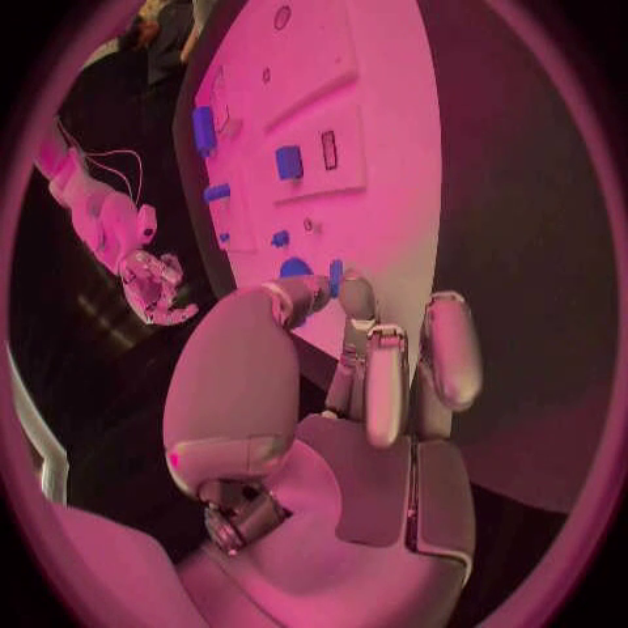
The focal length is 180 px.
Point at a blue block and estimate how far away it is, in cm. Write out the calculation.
Pixel: (288, 157)
Opposite edges: (286, 147), (292, 178)
Size in pixels = sqrt((292 - 286)^2 + (178 - 147)^2) = 32 px
Physical size ≈ 2.3 cm
Depth = focal length * physical size / size in pixels = 180 * 2.3 / 32 = 12.9 cm
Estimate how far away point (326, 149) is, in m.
0.114
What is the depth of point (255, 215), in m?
0.221
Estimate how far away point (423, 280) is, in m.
0.118
